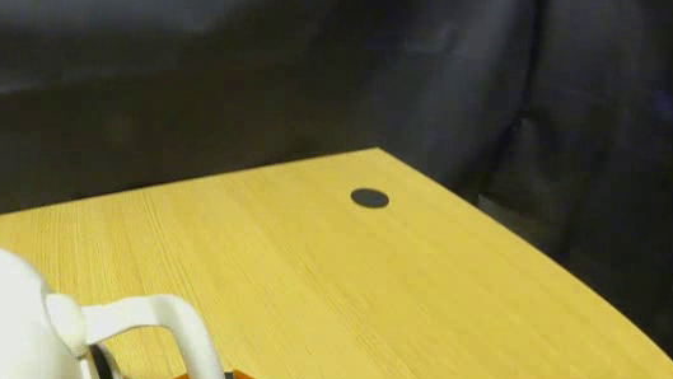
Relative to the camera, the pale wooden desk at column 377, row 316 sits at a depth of 352 mm.
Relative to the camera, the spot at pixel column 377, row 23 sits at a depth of 574 mm.
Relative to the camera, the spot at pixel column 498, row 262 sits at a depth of 459 mm.
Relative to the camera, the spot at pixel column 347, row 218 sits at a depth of 496 mm.
